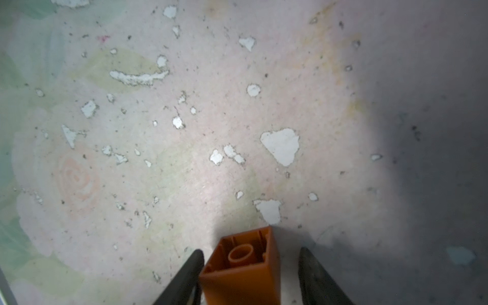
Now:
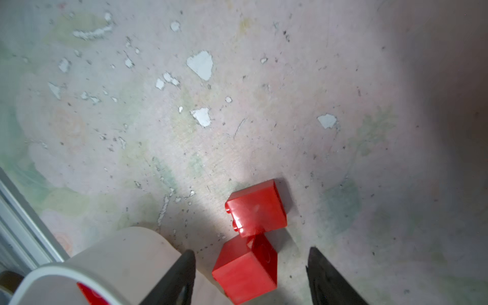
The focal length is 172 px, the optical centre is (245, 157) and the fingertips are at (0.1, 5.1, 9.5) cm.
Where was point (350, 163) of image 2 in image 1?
out of view
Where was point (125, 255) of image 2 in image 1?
out of view
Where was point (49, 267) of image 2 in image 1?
out of view
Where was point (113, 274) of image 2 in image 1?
out of view
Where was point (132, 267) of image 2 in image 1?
out of view
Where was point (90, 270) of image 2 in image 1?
out of view
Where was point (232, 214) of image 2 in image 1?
out of view
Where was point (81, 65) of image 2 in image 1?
[112, 113]
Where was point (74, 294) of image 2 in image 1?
out of view
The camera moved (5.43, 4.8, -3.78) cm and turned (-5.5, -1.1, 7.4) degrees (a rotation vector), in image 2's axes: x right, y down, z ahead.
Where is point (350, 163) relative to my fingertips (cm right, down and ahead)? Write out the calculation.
Same point in image 1: out of view, so can't triangulate
Depth ≈ 12.8 cm
Right of the camera = (x - centre x) * depth / focal length = (350 - 245) * 12.8 / 172 = 7.8 cm
Down from the camera = (y - centre y) * depth / focal length = (163 - 157) * 12.8 / 172 = 0.4 cm
From the fingertips = (right, down, depth) - fingertips = (7.8, 0.4, 12.8) - (0.1, 5.1, 9.5) = (7.7, -4.7, 3.3) cm
Is that point where the fingertips would close? no
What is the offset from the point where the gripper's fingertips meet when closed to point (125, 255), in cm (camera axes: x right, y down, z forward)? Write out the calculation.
Same point in image 1: out of view, so can't triangulate
Depth ≈ 12.8 cm
Right of the camera ≈ -9.0 cm
Down from the camera ≈ 6.9 cm
From the fingertips = (right, down, depth) - fingertips = (-9.0, 6.9, 12.8) - (0.1, 5.1, 9.5) = (-9.1, 1.8, 3.3) cm
Is that point where the fingertips would close? no
